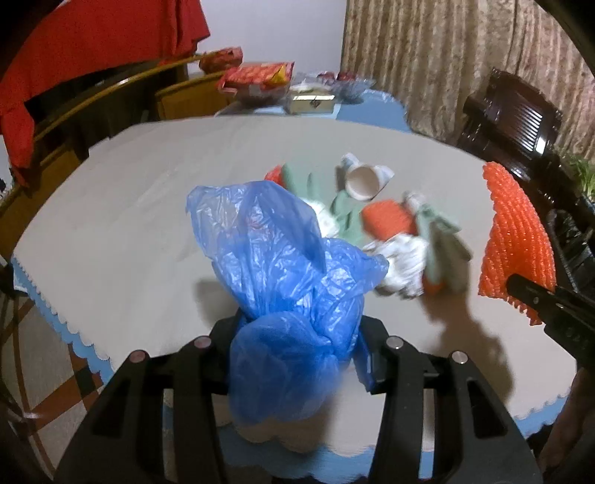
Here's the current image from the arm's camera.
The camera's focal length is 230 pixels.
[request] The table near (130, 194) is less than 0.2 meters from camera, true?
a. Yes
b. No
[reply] b. No
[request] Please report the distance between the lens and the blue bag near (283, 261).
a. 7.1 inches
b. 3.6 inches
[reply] b. 3.6 inches
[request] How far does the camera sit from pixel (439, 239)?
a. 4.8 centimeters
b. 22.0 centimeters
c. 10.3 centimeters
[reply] b. 22.0 centimeters
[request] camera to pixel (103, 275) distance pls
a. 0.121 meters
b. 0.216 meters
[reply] b. 0.216 meters
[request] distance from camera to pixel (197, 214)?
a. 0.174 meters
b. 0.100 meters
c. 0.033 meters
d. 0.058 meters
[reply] b. 0.100 meters
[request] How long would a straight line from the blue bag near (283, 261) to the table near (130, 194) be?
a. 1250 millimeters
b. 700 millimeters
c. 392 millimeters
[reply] c. 392 millimeters
